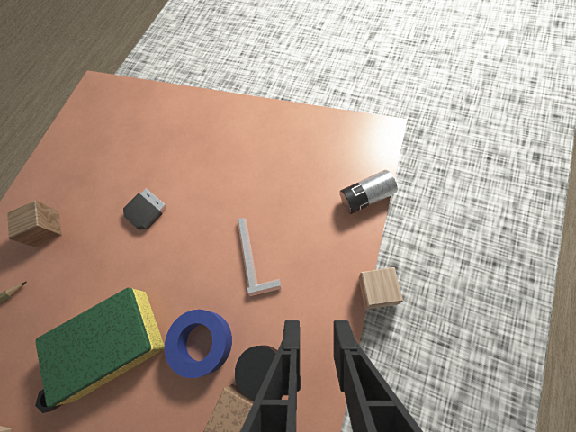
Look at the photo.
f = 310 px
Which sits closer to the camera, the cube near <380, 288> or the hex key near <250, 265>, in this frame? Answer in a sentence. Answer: In the depth comparison of the cube near <380, 288> and the hex key near <250, 265>, the closer one is the cube.
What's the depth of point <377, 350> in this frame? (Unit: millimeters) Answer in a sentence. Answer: From the viewpoint of this photo, point <377, 350> is 271 millimeters away.
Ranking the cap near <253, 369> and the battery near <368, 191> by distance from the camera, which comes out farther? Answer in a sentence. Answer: Comparing the cap near <253, 369> with the battery near <368, 191>, the object at greater depth is the battery.
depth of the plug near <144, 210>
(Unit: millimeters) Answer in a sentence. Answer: The camera is separated from the plug near <144, 210> by 340 millimeters.
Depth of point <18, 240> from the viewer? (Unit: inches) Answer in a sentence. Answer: The distance between the lens and point <18, 240> is 13 inches.
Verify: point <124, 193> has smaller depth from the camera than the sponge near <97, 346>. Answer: no
